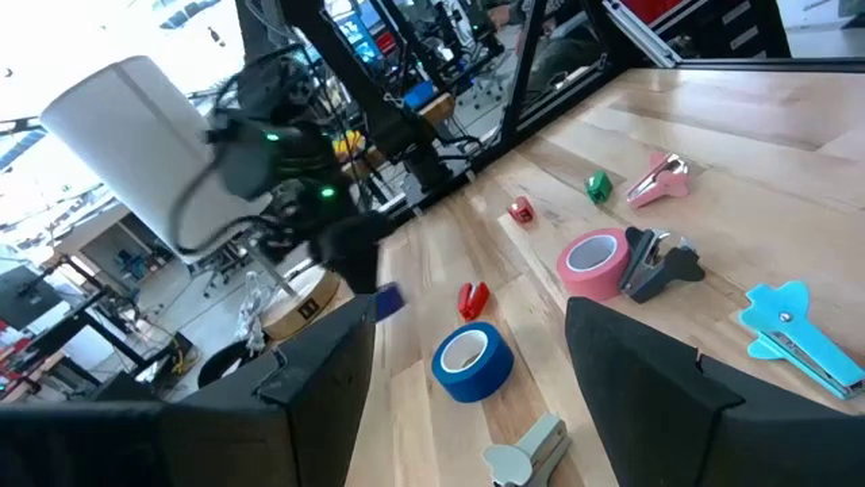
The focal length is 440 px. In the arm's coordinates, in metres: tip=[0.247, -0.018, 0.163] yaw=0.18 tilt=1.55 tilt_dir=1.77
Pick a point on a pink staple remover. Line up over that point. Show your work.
Pink staple remover: at (665, 180)
Going straight down, the gripper lands: below the picture
Gap right in the picture ≈ 0.141 m
Gap up in the picture ≈ 0.279 m
Picture right, in the arm's axes = (cos(yaw), sin(yaw)) = (cos(0.18), sin(0.18)) = (0.984, 0.179)
Picture up, in the arm's axes = (-sin(yaw), cos(yaw)) = (-0.179, 0.984)
Move = gap right × picture right + gap up × picture up = 0.141 × (0.984, 0.179) + 0.279 × (-0.179, 0.984) = (0.089, 0.300) m
New position = tip + move = (0.247, -0.018) + (0.089, 0.300) = (0.336, 0.282) m
Length of the move = √(0.089² + 0.300²) = 0.313 m
Lined up before the move (within 0.02 m)? 0.313 ≥ 0.02, so no
